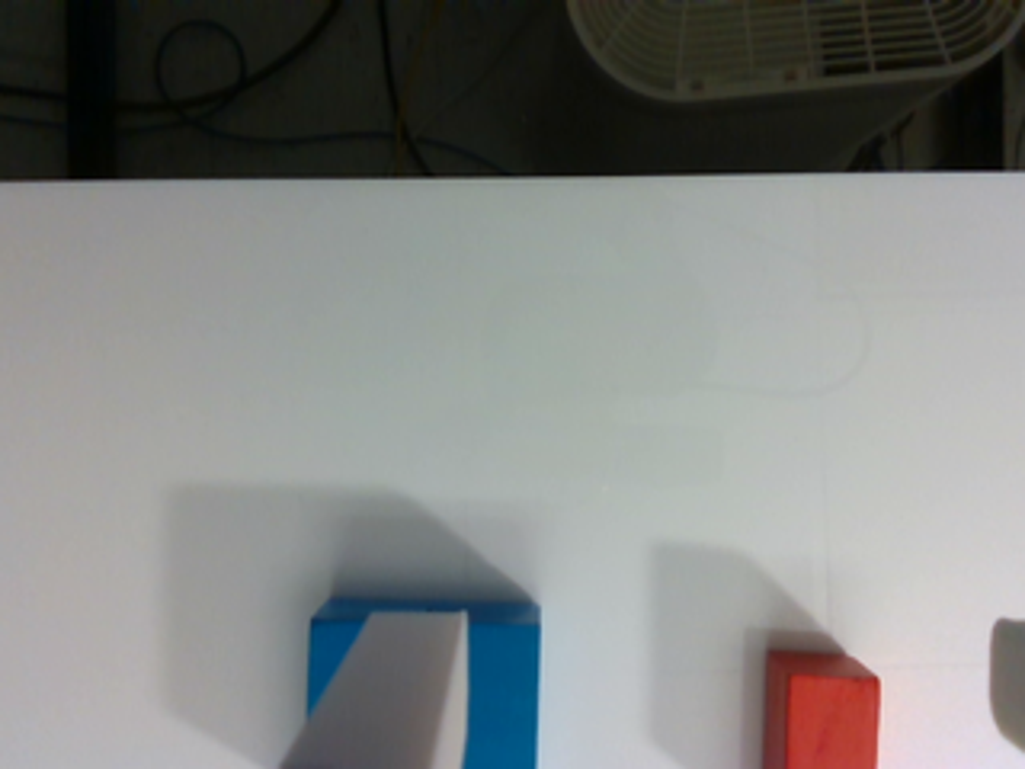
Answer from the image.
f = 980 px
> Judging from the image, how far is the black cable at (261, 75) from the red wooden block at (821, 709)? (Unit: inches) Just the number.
44.9
